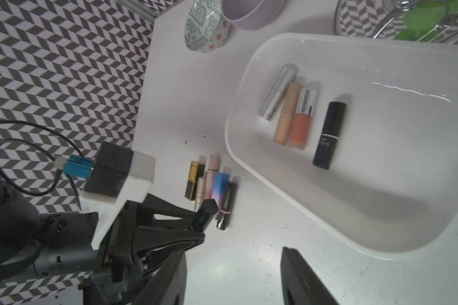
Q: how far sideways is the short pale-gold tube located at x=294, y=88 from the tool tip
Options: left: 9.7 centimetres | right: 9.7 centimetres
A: right: 9.7 centimetres
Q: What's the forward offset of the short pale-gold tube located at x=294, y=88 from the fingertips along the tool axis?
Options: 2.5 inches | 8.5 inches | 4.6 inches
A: 8.5 inches
